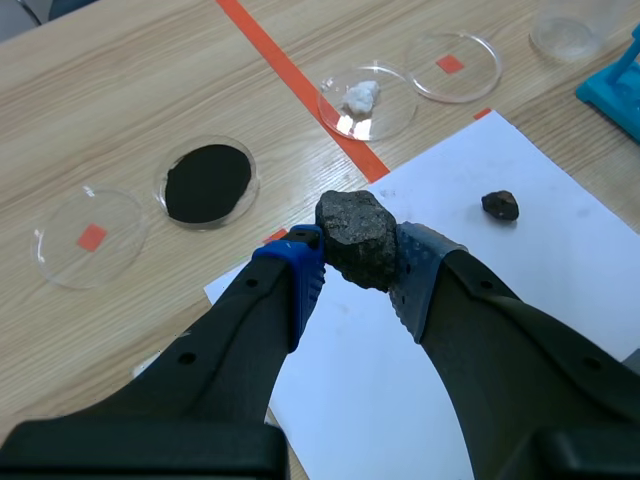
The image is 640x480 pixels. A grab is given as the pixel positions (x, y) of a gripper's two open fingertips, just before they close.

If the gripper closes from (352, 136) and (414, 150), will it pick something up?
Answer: No

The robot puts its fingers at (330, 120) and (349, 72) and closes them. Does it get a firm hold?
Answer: No

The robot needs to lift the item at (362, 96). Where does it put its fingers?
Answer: [[336, 94], [385, 105]]

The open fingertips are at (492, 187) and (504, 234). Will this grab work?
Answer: Yes

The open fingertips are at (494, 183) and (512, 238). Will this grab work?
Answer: Yes

